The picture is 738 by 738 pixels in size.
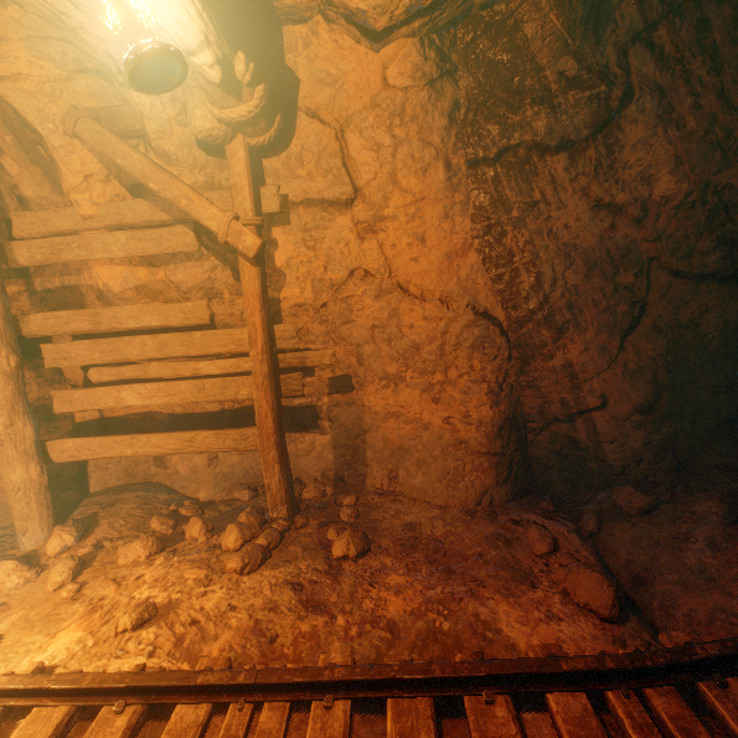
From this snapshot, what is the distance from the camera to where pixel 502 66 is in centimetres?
339

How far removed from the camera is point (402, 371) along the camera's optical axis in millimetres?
4265

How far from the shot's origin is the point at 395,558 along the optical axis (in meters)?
3.57

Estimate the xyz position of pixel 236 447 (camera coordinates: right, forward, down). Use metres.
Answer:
(-1.38, 4.09, 0.80)

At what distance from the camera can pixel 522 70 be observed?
3.38 m

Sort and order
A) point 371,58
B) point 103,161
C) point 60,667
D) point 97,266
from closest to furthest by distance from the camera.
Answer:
point 60,667, point 371,58, point 103,161, point 97,266

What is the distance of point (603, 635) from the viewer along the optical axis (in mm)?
2625

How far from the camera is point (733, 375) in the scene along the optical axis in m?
4.16

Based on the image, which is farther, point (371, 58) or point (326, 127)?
point (326, 127)

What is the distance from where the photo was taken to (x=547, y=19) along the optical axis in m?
3.08

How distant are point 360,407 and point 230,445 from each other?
1439 mm

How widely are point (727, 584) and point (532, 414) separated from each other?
1.93 m

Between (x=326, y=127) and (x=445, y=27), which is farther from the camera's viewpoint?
(x=326, y=127)

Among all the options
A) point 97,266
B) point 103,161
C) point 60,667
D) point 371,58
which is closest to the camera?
point 60,667

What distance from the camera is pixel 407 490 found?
4251mm

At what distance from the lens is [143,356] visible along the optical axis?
396 centimetres

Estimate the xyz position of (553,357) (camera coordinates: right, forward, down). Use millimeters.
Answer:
(1805, 3935, -115)

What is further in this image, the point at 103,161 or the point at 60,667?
the point at 103,161

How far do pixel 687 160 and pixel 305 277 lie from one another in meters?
3.70

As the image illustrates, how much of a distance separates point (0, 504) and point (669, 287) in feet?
25.2

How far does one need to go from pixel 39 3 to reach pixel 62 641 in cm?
439

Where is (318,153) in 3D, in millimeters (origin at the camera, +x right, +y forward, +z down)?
(-503, 3829, -2117)

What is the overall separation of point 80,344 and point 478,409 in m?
4.09
